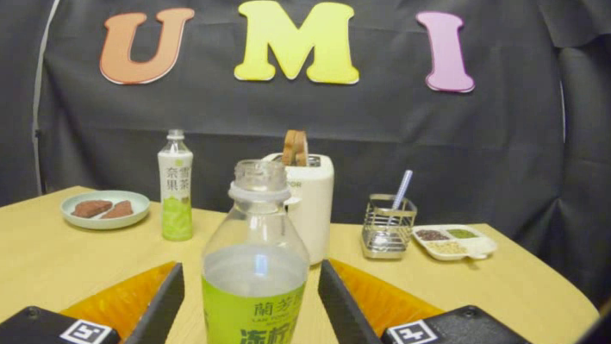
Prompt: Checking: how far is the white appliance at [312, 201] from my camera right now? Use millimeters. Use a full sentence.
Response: The distance between the lens and the white appliance at [312, 201] is 379 mm.

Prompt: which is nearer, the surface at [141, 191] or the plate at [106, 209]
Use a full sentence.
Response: Between the surface at [141, 191] and the plate at [106, 209], the lens is nearest to the plate at [106, 209].

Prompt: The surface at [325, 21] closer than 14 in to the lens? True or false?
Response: false

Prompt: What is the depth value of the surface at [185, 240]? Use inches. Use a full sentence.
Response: Along the camera's viewing axis, the surface at [185, 240] is 17.1 in out.

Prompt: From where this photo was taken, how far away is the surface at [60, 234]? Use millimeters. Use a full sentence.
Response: The camera sees the surface at [60, 234] at a depth of 362 mm.

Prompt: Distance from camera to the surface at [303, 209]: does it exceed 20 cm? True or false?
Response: true

